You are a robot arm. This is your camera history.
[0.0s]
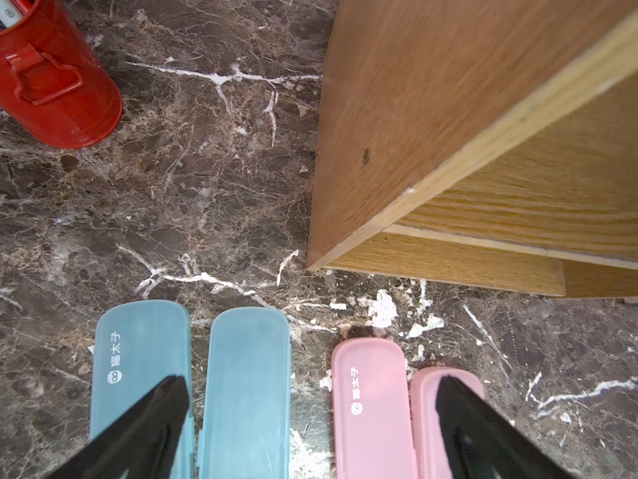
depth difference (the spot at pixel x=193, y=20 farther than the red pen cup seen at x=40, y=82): 130 mm
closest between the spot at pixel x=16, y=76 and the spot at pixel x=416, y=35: the spot at pixel x=416, y=35
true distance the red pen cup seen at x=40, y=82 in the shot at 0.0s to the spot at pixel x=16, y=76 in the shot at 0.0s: 16 mm
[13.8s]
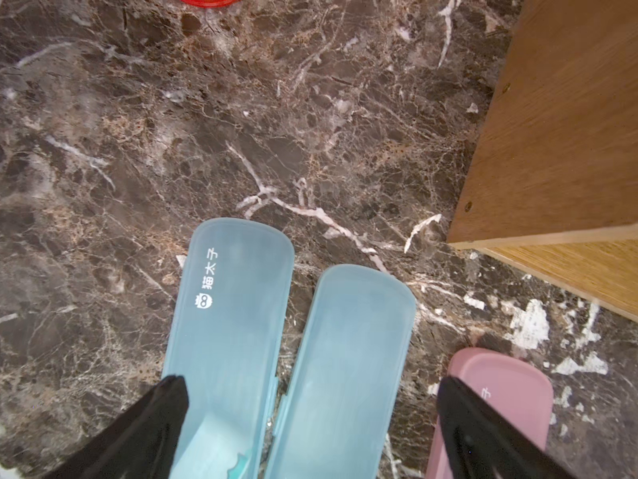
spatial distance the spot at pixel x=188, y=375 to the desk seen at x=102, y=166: 157 mm
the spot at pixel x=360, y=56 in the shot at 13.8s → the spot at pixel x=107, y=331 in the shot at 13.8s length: 279 mm
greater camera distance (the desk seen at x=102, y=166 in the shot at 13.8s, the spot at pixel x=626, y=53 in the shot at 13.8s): the desk seen at x=102, y=166 in the shot at 13.8s
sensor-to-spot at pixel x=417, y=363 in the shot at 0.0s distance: 297 mm
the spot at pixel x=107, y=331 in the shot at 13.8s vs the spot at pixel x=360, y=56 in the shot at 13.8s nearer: the spot at pixel x=107, y=331 in the shot at 13.8s
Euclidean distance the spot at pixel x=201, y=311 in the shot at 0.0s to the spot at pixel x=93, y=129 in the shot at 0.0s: 201 mm
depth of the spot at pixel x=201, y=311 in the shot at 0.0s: 261 mm
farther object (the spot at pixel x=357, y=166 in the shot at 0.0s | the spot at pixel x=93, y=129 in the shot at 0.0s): the spot at pixel x=93, y=129 in the shot at 0.0s
